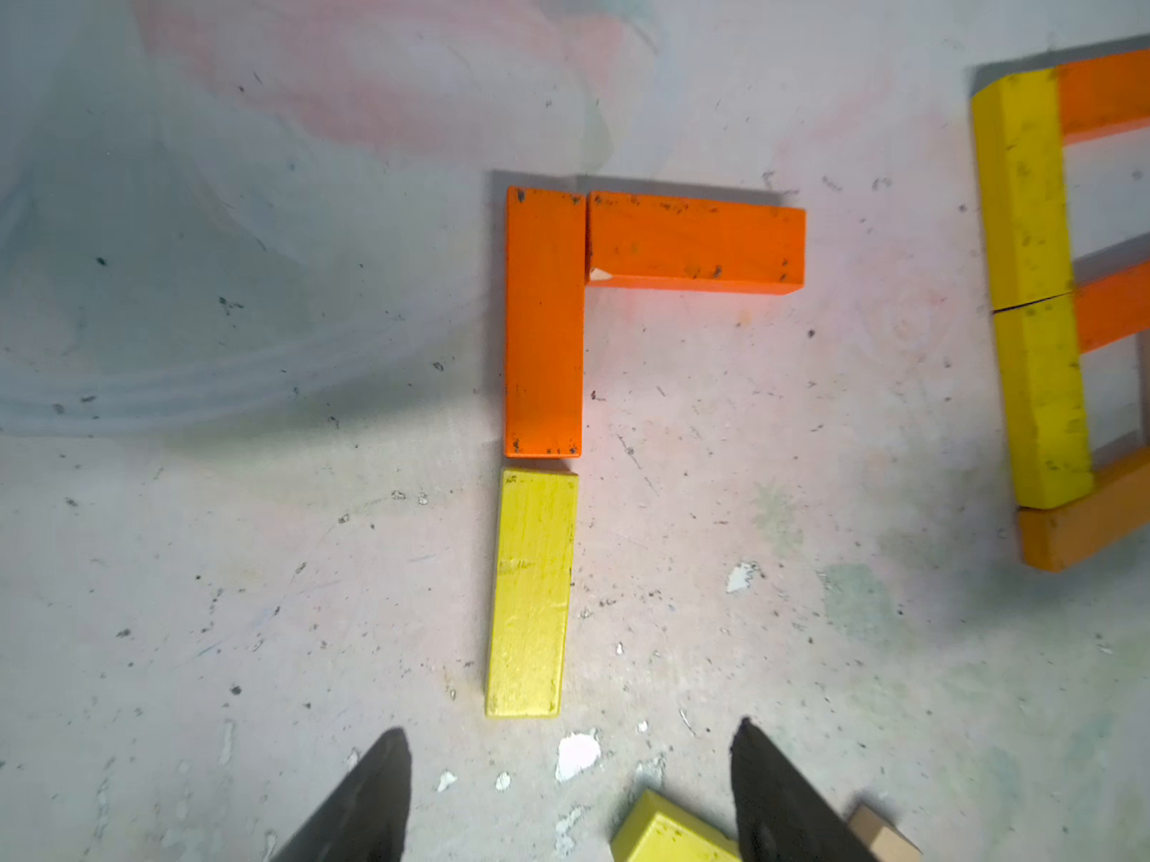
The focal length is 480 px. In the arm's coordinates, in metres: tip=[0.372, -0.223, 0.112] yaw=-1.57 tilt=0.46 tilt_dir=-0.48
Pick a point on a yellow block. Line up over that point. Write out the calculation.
Yellow block: at (532, 594)
Going straight down, the gripper lands at: (520, 587)
Error right in the picture ~ 0.005 m
Error up in the picture ~ -0.003 m
Picture right, in the arm's axes = (cos(yaw), sin(yaw)) = (cos(-1.57), sin(-1.57)) = (0.001, -1.000)
Picture up, in the arm's axes = (-sin(yaw), cos(yaw)) = (1.000, 0.001)
Move = error right * picture right + error up * picture up = 0.005 * (0.001, -1.000) + (-0.003) * (1.000, 0.001) = (-0.003, -0.005) m
New position = tip + move = (0.372, -0.223) + (-0.003, -0.005) = (0.369, -0.228) m
Length of the move = sqrt((-0.003)**2 + (-0.005)**2) = 0.006 m
Lined up to begin with (within 0.02 m)? 0.006 < 0.02, so yes
